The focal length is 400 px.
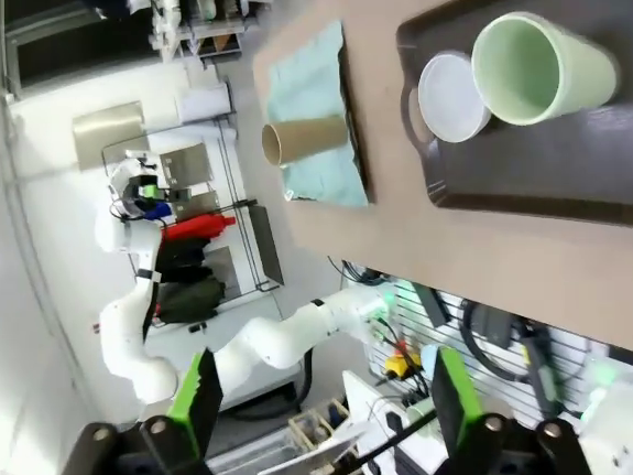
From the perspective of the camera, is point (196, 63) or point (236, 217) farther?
point (236, 217)

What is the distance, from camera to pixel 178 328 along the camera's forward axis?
4480 mm

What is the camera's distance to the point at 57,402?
9.644 ft

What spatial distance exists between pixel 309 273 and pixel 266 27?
6.982ft

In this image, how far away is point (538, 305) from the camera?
489 mm

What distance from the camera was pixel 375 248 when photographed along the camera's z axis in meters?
0.835

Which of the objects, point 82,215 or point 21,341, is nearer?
point 21,341

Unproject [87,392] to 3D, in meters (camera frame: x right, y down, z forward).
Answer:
(-2.678, 1.774, 3.876)

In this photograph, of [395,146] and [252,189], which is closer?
[395,146]

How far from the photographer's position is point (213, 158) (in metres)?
4.355

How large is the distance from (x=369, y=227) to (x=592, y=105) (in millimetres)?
558

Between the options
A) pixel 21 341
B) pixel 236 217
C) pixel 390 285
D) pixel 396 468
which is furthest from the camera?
pixel 236 217

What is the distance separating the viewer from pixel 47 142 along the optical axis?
3.420 metres

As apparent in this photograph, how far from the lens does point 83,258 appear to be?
379.3 centimetres

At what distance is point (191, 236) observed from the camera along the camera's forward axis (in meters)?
4.245

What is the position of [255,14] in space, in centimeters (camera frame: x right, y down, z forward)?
(-50.6, -186.4, 296.9)

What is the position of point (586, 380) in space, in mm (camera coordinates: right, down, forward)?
(483, 250, 567)

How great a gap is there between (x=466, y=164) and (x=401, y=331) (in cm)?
67.0

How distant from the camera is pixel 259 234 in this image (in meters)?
4.547

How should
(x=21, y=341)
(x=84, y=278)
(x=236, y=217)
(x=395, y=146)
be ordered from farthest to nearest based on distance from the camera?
(x=236, y=217)
(x=84, y=278)
(x=21, y=341)
(x=395, y=146)

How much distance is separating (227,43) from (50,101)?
6.440ft

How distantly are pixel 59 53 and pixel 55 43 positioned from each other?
0.133 metres

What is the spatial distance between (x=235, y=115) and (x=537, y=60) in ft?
13.754
